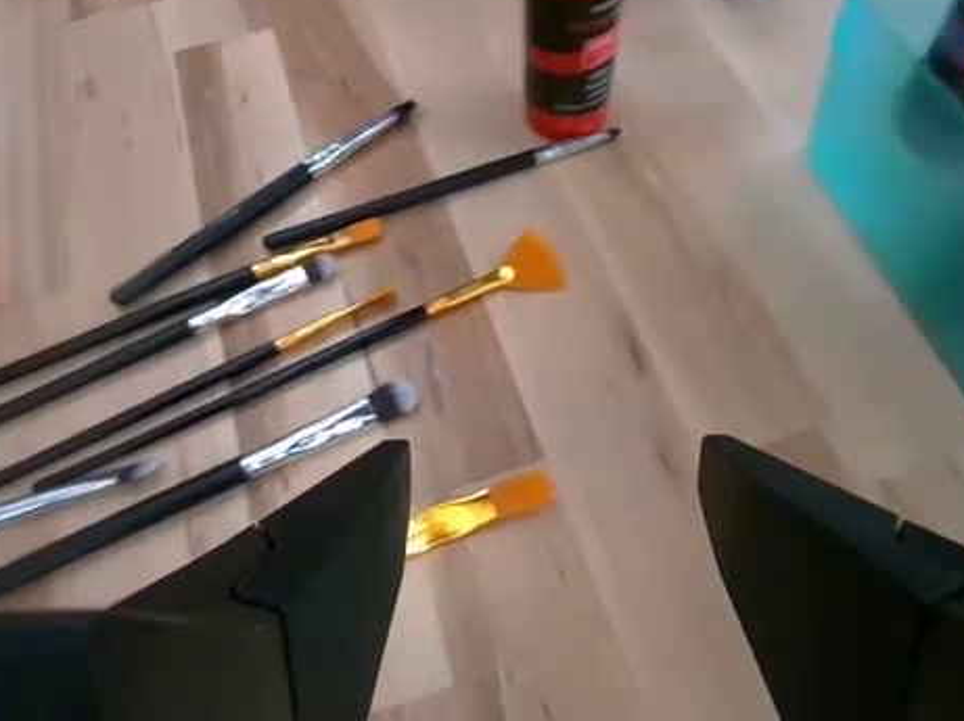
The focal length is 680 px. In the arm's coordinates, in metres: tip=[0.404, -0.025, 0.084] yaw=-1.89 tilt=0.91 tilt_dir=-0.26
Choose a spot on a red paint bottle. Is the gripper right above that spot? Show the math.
Red paint bottle: pixel (588, 24)
Spot straight below the gripper: (568, 583)
Error right in the picture: about 0.015 m
Error up in the picture: about 0.162 m
Picture right, in the arm's axes = (cos(yaw), sin(yaw)) = (cos(-1.89), sin(-1.89)) = (-0.314, -0.949)
Picture up, in the arm's axes = (-sin(yaw), cos(yaw)) = (0.949, -0.314)
Move = error right * picture right + error up * picture up = 0.015 * (-0.314, -0.949) + 0.162 * (0.949, -0.314) = (0.149, -0.065) m
Target = tip + move = (0.404, -0.025) + (0.149, -0.065) = (0.553, -0.090) m
Length of the move = sqrt(0.149^2 + (-0.065)^2) = 0.163 m
Lined up (within 0.02 m)? 0.163 >= 0.02, so no
